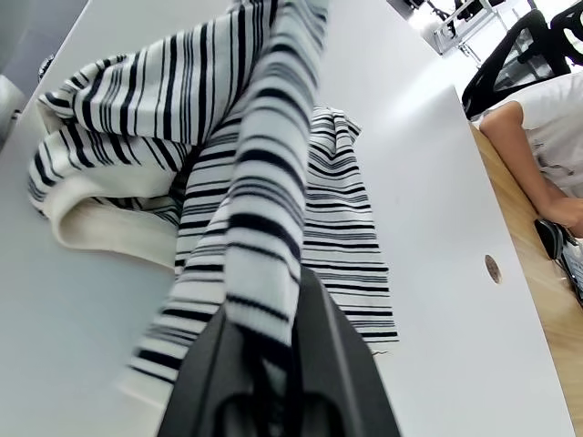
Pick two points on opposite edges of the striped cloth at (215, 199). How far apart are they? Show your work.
True span ≈ 22.0 cm
Opposite edges: (56, 238), (357, 165)
Apparent span = √((357 − 56)² + (238 − 165)²) = 310 px
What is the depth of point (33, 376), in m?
0.123
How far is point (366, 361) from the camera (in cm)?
6.1
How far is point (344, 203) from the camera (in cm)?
22.9
